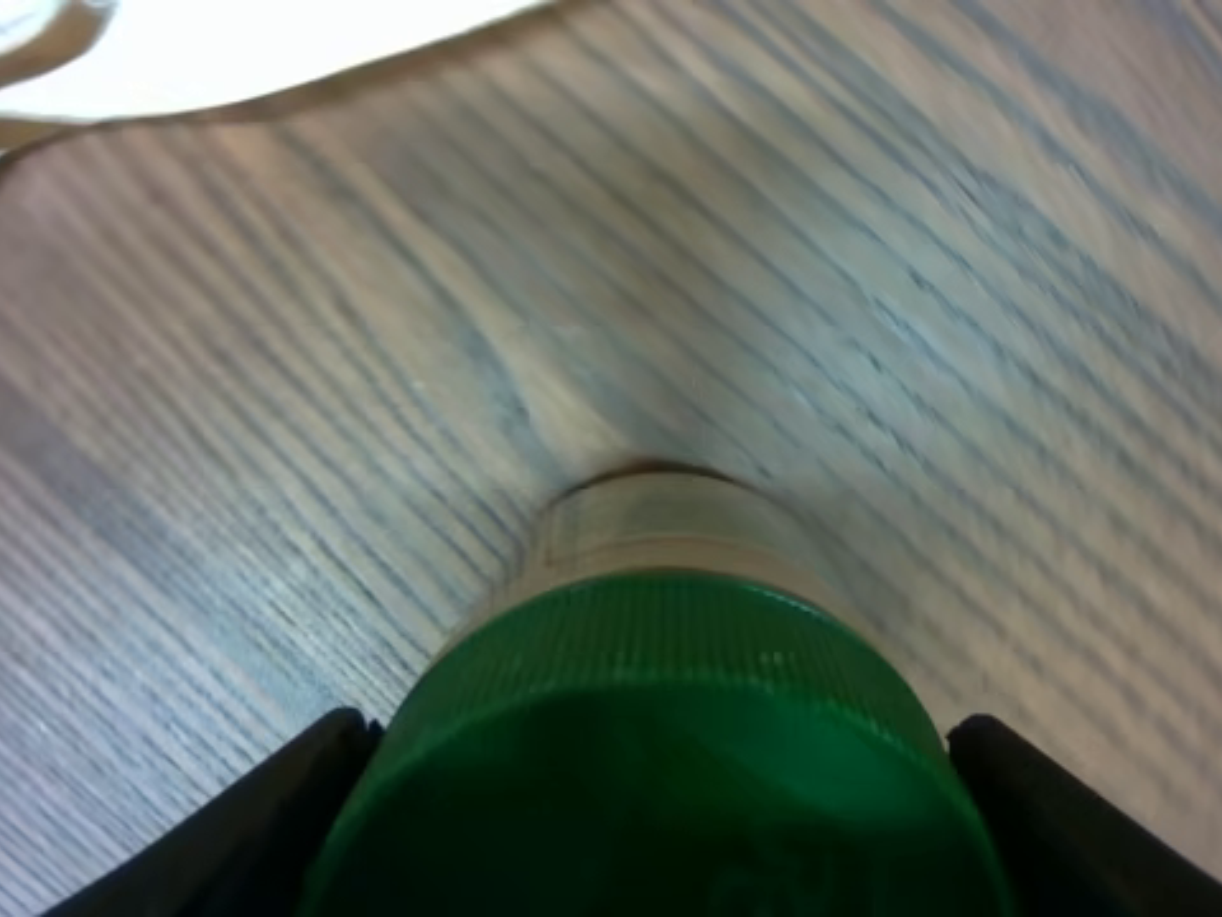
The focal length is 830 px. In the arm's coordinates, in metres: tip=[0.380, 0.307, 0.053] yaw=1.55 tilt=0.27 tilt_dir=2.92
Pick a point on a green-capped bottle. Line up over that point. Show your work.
Green-capped bottle: at (670, 701)
Spot straight below the gripper: (683, 758)
Gap right in the picture ≈ -0.002 m
Gap up in the picture ≈ 0.019 m
Picture right, in the arm's axes = (cos(yaw), sin(yaw)) = (cos(1.55), sin(1.55)) = (0.021, 1.000)
Picture up, in the arm's axes = (-sin(yaw), cos(yaw)) = (-1.000, 0.021)
Move = gap right * picture right + gap up * picture up = -0.002 * (0.021, 1.000) + 0.019 * (-1.000, 0.021) = (-0.019, -0.002) m
Target = tip + move = (0.380, 0.307) + (-0.019, -0.002) = (0.361, 0.305) m
Length of the move = sqrt((-0.019)^2 + (-0.002)^2) = 0.019 m
Lined up before the move (within 0.02 m)? 0.019 < 0.02, so yes
